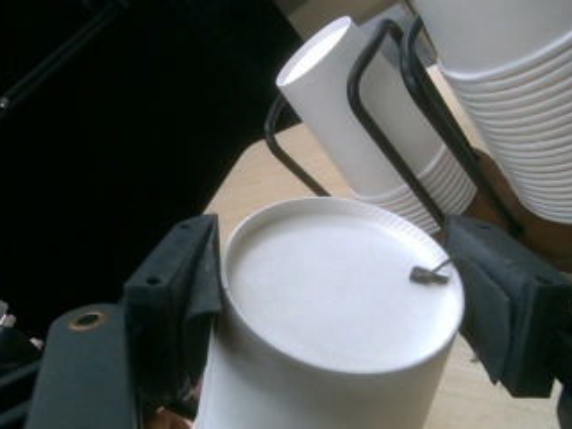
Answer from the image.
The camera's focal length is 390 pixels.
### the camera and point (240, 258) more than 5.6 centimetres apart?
yep

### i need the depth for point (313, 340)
7.2 centimetres

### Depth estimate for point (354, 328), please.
7.5 centimetres

